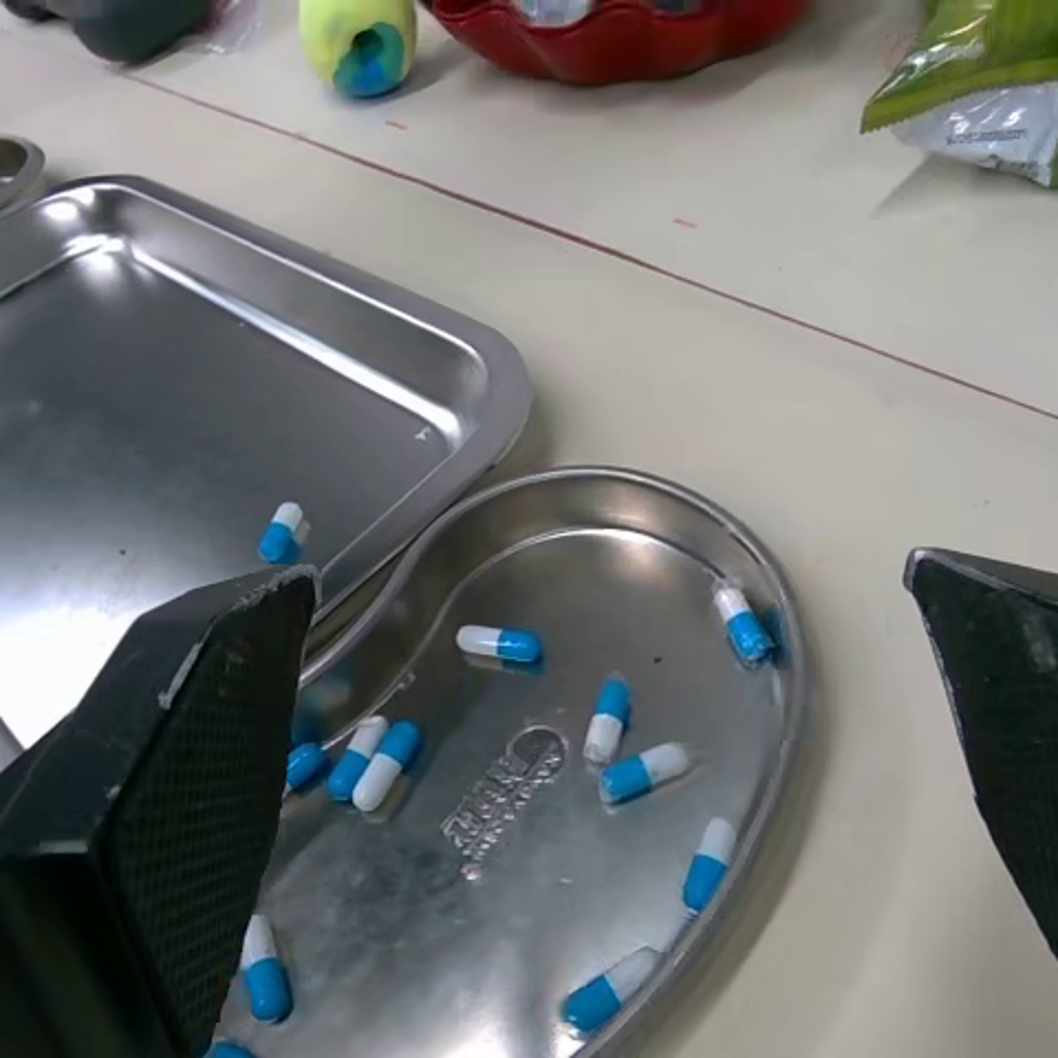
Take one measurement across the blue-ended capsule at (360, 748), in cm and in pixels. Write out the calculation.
Real size ≈ 2.2 cm
Opposite edges: (333, 799), (378, 716)
Apparent size = √((378 − 333)² + (799 − 716)²) = 94 px
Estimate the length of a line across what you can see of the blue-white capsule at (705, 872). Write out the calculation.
Real size ≈ 1.9 cm
Opposite edges: (690, 910), (727, 822)
Apparent size = √((727 − 690)² + (910 − 822)²) = 95 px
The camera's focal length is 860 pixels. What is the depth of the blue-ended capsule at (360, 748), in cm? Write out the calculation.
Depth = focal length × real size / apparent size = 860 × 2.2 / 94 = 20.1 cm
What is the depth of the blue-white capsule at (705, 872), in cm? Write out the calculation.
Depth = focal length × real size / apparent size = 860 × 1.9 / 95 = 17.2 cm
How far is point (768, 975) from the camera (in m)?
0.162
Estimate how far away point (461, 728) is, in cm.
21.1
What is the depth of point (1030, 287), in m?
0.278
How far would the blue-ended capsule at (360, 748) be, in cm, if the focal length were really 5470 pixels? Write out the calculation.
Depth = focal length × real size / apparent size = 5470 × 2.2 / 94 = 128.0 cm
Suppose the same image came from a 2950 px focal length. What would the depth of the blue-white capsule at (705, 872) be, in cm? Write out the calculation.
Depth = focal length × real size / apparent size = 2950 × 1.9 / 95 = 59.0 cm
